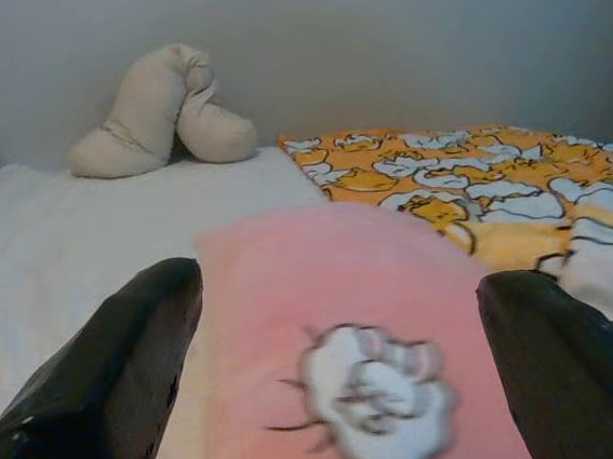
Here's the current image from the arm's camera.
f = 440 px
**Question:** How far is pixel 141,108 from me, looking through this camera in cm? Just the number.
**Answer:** 108.0

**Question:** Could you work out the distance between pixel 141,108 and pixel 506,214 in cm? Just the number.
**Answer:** 85.5

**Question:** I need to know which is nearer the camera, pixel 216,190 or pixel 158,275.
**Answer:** pixel 158,275

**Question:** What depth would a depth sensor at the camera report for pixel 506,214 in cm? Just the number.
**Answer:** 71.6

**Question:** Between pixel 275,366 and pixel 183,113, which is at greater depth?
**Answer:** pixel 183,113

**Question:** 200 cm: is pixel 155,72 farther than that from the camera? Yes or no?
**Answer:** no

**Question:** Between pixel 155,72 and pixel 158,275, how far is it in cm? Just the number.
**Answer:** 111.8

